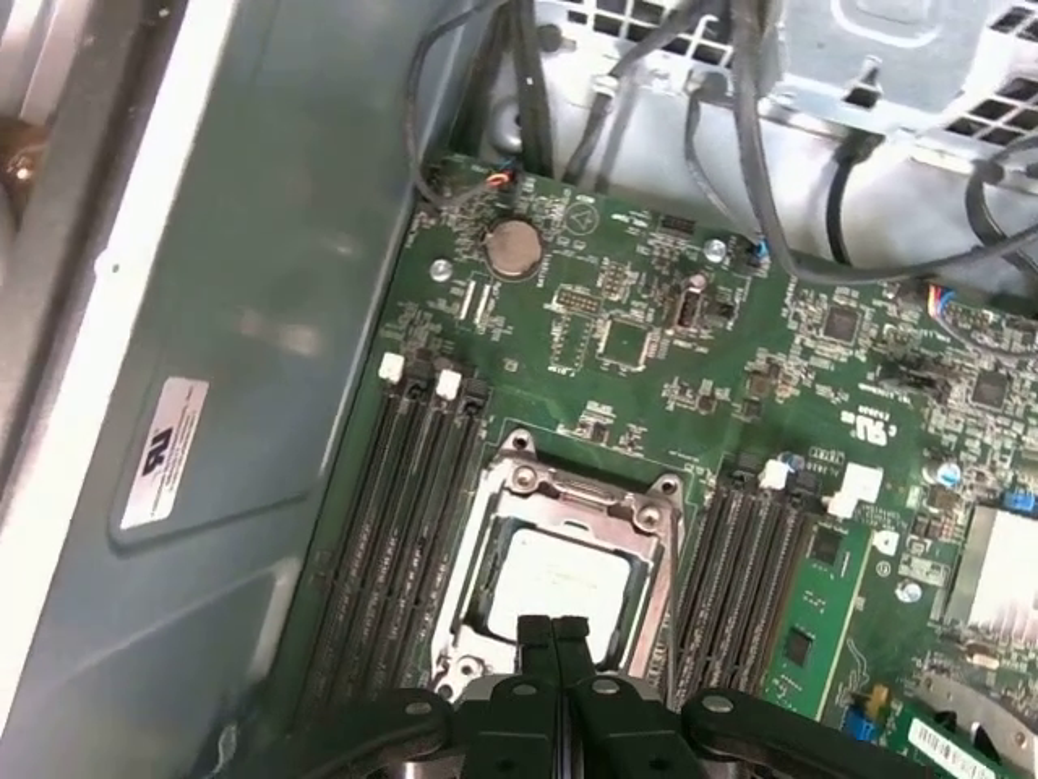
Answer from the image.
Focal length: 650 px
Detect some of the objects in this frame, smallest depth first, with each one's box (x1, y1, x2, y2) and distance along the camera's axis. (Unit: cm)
1. black cable: [733, 0, 1038, 286]; 16.8 cm
2. black cable: [404, 0, 509, 209]; 20.1 cm
3. silver heatsink: [946, 508, 1038, 646]; 21.8 cm
4. black cable: [965, 136, 1038, 274]; 22.2 cm
5. black RAM slot: [678, 463, 821, 699]; 22.8 cm
6. black cable: [934, 313, 1038, 362]; 23.2 cm
7. black RAM slot: [297, 375, 431, 719]; 23.5 cm
8. green motherboard: [279, 175, 1038, 756]; 23.5 cm
9. black cable: [826, 130, 882, 266]; 24.1 cm
10. black cable: [508, 0, 553, 177]; 24.7 cm
11. black cable: [683, 81, 757, 235]; 25.1 cm
12. black cable: [563, 0, 707, 185]; 25.2 cm
13. black cable: [448, 6, 511, 157]; 25.4 cm

